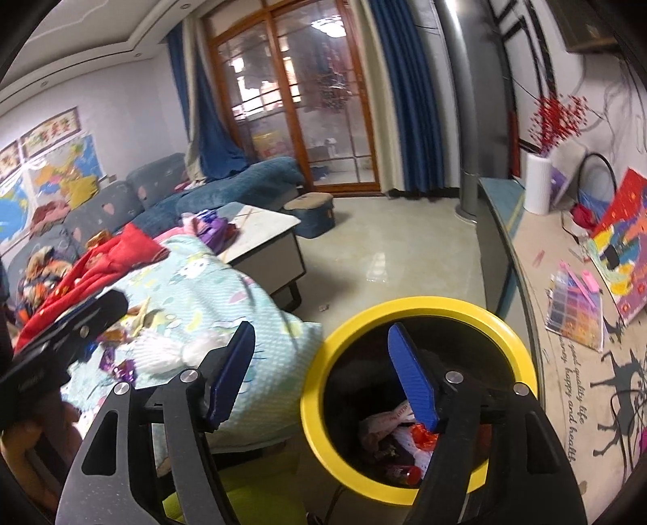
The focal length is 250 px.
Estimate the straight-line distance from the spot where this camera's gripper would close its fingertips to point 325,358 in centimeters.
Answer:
17.3

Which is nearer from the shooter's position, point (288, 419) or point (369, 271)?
point (288, 419)

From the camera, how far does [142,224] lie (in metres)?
1.795

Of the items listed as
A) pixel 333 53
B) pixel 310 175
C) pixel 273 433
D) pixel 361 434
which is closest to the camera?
pixel 273 433

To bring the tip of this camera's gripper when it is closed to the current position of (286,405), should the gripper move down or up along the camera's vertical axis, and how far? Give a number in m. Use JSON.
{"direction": "down", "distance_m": 0.110}

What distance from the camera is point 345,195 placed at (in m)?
2.290

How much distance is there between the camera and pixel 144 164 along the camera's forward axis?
2396 mm

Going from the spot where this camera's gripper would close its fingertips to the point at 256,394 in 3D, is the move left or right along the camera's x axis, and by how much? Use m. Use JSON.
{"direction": "left", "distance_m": 0.063}

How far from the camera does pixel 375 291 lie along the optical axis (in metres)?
1.114

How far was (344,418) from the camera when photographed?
1.028 feet

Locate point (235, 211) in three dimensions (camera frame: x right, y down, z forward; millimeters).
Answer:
(-438, -272, 1186)

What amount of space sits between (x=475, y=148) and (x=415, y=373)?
1.612 m

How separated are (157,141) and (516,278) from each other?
374.8 centimetres

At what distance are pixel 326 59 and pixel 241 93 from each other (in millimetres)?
1051

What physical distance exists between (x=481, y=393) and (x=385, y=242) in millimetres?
1429

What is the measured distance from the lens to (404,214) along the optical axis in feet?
5.592

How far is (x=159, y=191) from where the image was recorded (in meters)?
2.340

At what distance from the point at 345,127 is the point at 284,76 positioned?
0.811m

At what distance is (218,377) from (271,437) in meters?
0.223

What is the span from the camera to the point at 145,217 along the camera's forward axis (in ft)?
6.303

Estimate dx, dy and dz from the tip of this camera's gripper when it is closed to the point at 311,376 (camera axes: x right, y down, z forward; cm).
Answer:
(-1.2, 9.1, 13.4)

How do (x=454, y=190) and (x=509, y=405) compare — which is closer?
(x=509, y=405)

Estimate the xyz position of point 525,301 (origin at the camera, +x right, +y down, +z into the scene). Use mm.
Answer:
(407, 72, 367)

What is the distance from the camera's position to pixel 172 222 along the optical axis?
1963 millimetres

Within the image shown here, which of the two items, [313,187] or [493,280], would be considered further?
[313,187]

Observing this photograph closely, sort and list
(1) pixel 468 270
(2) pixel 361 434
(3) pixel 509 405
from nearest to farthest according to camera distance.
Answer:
1. (3) pixel 509 405
2. (2) pixel 361 434
3. (1) pixel 468 270

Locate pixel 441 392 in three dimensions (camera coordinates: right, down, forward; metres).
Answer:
(0.040, 0.043, 0.069)
